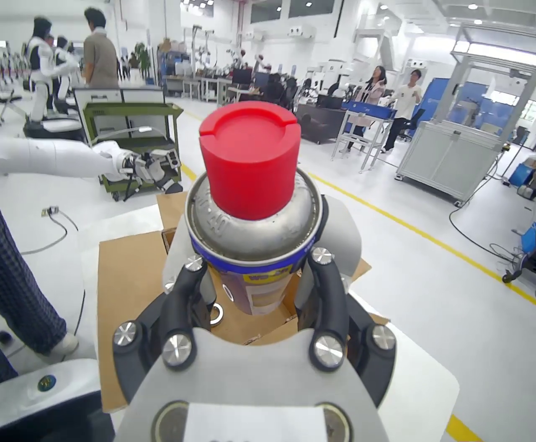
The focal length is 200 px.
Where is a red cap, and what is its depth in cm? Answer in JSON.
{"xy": [250, 142], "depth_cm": 6.7}
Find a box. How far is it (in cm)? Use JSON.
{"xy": [131, 263], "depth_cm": 38.2}
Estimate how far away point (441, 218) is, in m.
2.22
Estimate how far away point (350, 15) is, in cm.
458.2
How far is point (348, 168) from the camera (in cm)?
312.6
